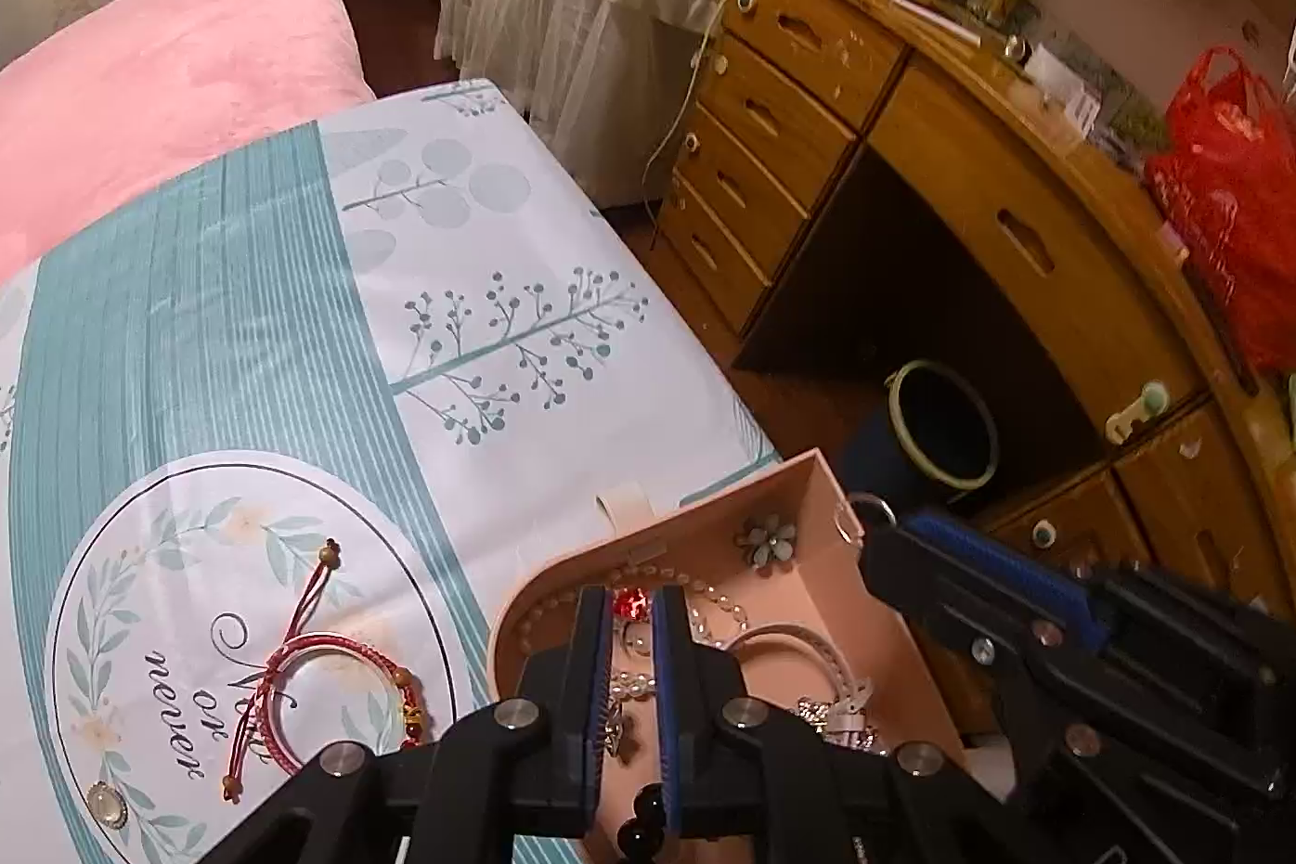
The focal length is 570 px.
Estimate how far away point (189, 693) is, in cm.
15.3
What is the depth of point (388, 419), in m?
0.22
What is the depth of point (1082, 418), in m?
0.60
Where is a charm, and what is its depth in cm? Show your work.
Position in the image: (766, 538)
Endpoints: (742, 550), (796, 531)
Apparent size = √((796 − 742)² + (550 − 531)²) = 57 px
Real size ≈ 2.3 cm
Depth = focal length × real size / apparent size = 570 × 2.3 / 57 = 23.0 cm
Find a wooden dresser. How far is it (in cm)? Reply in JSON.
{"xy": [879, 195], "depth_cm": 73.7}
